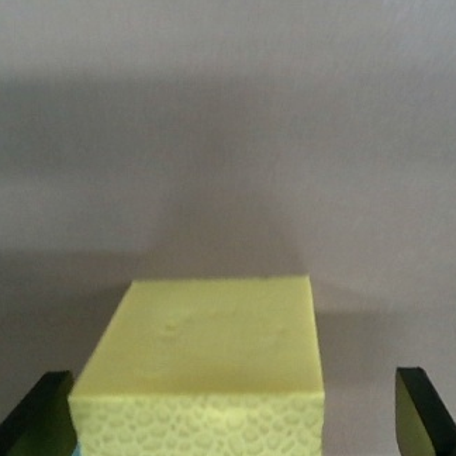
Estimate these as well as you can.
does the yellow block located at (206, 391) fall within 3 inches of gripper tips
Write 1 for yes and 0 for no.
1

